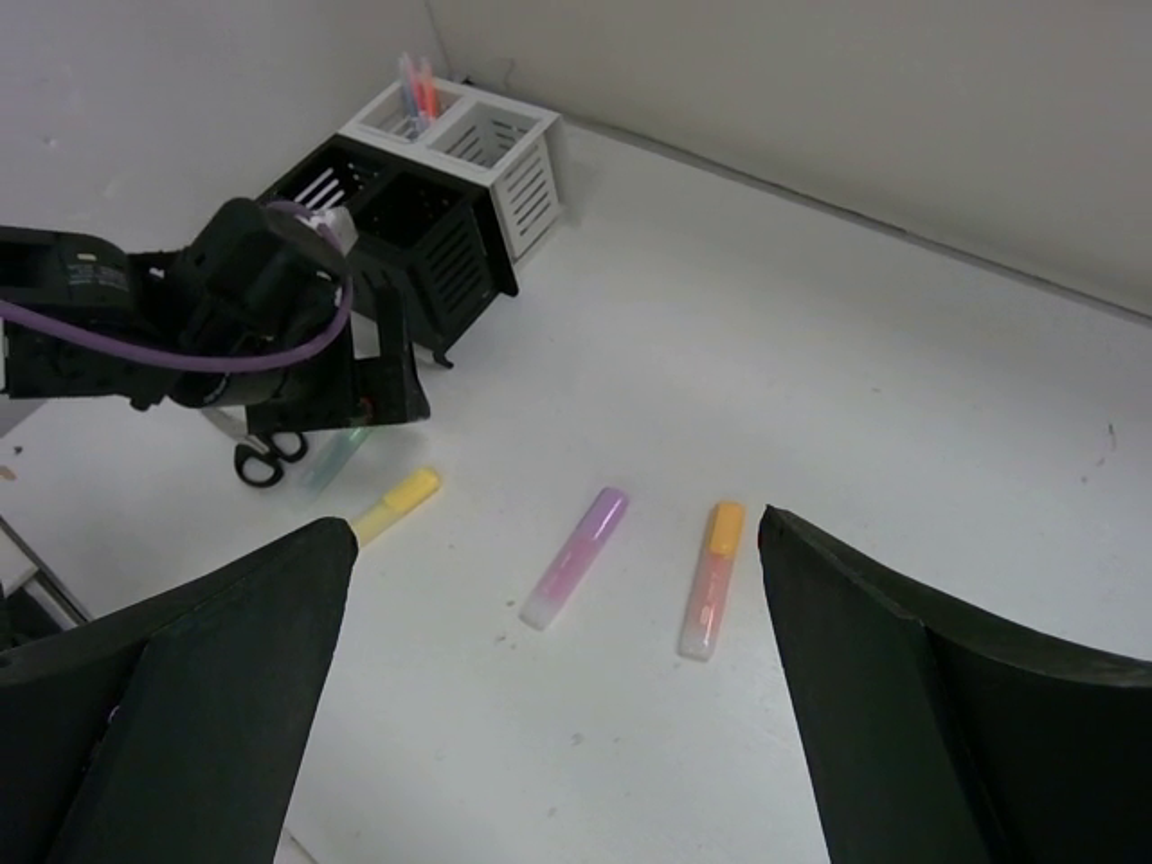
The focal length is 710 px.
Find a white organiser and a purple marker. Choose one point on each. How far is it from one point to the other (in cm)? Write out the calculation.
White organiser: pixel (474, 130), depth ≈ 66.8 cm
Purple marker: pixel (562, 576), depth ≈ 53.1 cm
Offset in the image plane ≈ 40.3 cm
Depth offset = 66.8 − 53.1 = 13.7 cm
Straight-line distance = √(offset in the image plane² + depth offset²) = √(40.3² + 13.7²) = 42.6 cm
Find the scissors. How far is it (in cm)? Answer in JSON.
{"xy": [261, 458], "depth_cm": 62.8}
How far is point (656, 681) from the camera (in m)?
0.487
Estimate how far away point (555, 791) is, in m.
0.459
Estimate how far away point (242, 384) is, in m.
0.406
